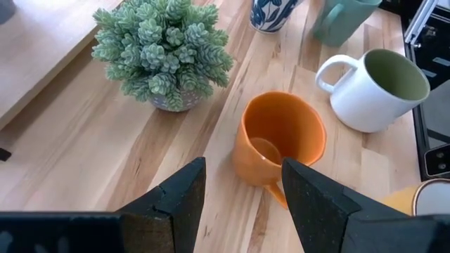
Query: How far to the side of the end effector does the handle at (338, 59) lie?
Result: right 148 mm
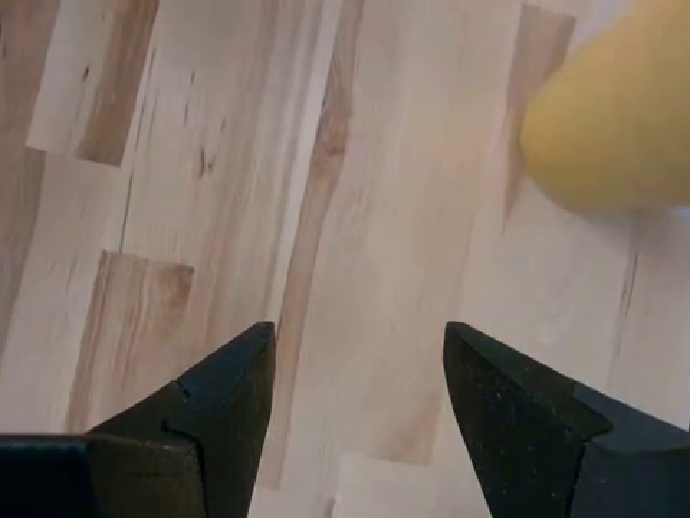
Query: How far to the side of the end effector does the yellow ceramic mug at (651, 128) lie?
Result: right 103 mm
